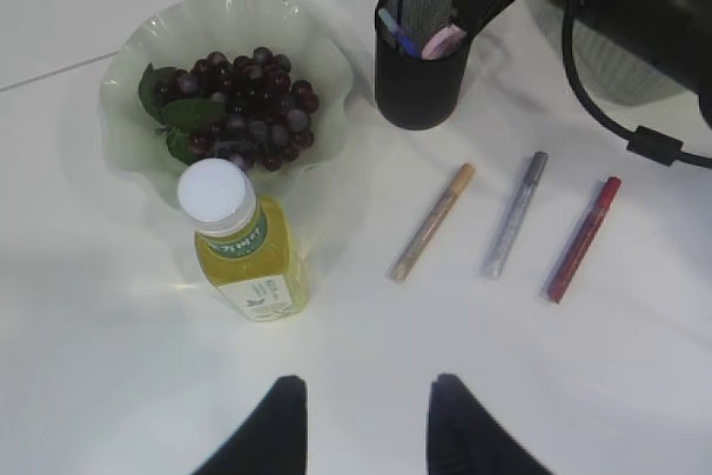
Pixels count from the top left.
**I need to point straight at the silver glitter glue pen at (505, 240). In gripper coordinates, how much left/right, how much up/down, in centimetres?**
right by 13, down by 9

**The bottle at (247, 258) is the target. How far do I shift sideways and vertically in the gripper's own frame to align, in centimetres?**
left by 7, down by 5

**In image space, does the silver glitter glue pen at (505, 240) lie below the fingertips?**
no

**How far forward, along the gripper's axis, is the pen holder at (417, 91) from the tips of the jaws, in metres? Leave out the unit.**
0.41

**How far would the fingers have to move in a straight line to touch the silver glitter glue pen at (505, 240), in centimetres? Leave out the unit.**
41

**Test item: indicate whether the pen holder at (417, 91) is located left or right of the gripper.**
right

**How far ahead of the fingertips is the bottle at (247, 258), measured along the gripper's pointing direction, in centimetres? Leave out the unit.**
24

